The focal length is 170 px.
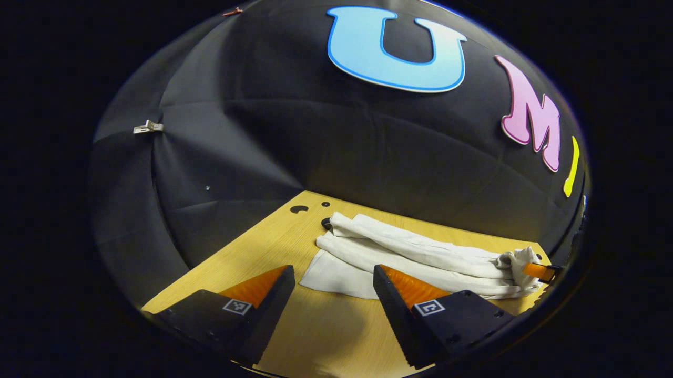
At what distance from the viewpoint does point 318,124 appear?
13.46 inches

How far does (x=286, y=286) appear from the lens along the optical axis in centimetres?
11.2

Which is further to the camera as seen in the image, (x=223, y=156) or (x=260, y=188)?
(x=260, y=188)

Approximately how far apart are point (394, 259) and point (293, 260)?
183 millimetres

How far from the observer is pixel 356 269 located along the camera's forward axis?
0.252m

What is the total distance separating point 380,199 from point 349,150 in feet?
0.561

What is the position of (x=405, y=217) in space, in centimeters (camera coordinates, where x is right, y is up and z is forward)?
(19.7, -8.1, 44.4)

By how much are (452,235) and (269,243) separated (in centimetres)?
45.1

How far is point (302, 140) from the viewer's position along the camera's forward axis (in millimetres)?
382

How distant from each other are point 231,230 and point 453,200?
2.021ft

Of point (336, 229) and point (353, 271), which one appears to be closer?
point (353, 271)

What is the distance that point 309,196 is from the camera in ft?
1.596

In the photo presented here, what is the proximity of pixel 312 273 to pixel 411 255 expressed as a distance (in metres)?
0.196

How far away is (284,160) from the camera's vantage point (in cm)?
43.7

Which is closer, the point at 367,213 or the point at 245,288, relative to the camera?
the point at 245,288

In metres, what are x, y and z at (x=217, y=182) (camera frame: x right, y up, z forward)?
(-0.359, 0.031, 0.421)

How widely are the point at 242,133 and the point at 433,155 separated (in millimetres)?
478

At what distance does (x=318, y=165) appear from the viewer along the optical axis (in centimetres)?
42.0

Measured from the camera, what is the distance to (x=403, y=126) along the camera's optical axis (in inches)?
11.48

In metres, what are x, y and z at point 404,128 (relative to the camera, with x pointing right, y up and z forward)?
(0.136, 0.142, 0.293)

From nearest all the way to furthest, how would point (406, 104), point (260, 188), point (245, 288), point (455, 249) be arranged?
point (245, 288), point (406, 104), point (455, 249), point (260, 188)

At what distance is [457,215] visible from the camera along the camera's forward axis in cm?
37.4

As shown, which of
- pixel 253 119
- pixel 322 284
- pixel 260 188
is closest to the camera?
pixel 322 284
